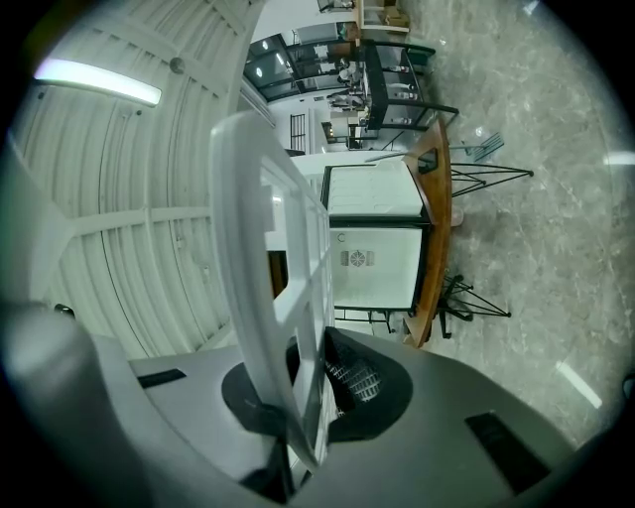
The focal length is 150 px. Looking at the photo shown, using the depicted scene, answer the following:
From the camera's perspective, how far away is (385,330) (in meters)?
2.291

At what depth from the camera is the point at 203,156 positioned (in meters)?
1.474

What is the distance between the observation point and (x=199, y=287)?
1.565 metres

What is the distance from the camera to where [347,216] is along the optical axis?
0.553 meters

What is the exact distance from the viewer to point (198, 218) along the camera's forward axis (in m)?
1.572

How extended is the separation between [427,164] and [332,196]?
1.421 ft

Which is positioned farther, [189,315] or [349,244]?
[189,315]

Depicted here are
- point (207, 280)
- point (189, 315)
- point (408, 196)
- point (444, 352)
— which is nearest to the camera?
point (408, 196)

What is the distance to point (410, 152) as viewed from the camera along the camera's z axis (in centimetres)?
62.4

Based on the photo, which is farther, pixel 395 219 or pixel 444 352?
pixel 444 352

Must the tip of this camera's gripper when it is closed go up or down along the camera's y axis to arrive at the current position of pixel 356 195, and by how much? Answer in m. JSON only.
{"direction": "up", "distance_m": 0.299}

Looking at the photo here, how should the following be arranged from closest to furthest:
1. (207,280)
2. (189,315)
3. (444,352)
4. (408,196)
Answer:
(408,196), (444,352), (189,315), (207,280)

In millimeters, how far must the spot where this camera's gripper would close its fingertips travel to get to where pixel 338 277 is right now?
776

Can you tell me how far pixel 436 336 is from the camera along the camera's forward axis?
129.5 centimetres

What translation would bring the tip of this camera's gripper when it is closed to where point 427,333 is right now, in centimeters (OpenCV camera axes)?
(49.6, 31.1, 44.2)

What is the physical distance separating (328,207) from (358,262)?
374 millimetres

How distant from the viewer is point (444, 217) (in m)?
0.443

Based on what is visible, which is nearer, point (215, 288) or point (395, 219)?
point (395, 219)

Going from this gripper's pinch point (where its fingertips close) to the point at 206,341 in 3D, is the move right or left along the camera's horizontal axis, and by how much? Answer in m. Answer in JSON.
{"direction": "left", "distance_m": 1.486}

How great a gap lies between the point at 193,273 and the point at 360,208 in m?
1.962

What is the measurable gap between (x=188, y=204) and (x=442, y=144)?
2.247 meters

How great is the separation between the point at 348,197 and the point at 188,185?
1929 millimetres

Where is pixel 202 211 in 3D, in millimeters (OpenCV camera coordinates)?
(-1422, -515, 1520)

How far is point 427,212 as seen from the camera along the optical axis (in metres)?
0.504

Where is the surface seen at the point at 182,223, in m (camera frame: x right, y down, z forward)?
(-1.566, -0.346, 1.335)

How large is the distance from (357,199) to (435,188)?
320mm

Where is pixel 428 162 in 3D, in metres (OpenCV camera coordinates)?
(0.445, -0.378, 0.479)
